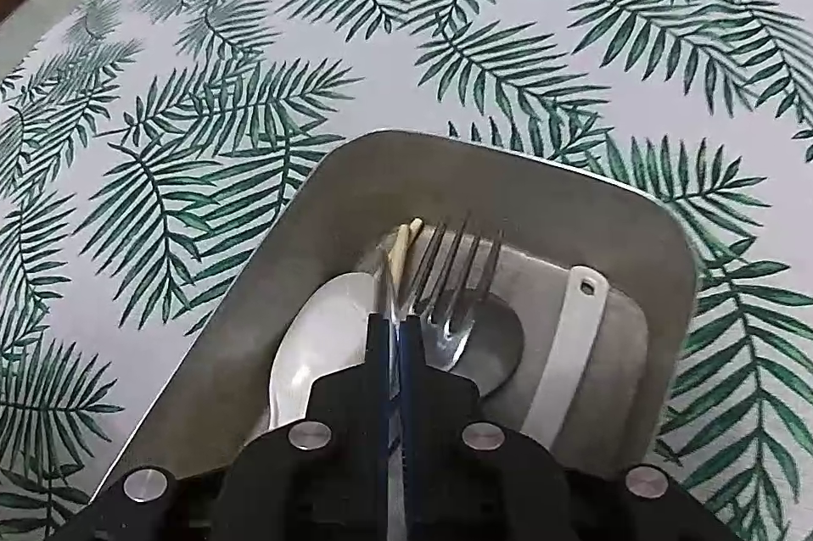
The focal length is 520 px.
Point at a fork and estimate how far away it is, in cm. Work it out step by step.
Position in the image: (446, 315)
Edge pixels: (413, 277), (480, 305)
Apparent size = sqrt((480 - 413)**2 + (305 - 277)**2) = 73 px
Physical size ~ 2.7 cm
Distance = focal length * physical size / apparent size = 520 * 2.7 / 73 = 19.2 cm
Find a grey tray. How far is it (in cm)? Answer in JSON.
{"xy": [555, 215], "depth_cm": 16.5}
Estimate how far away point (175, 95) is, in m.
0.32
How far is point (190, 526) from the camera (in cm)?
6.6
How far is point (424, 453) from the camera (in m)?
0.08
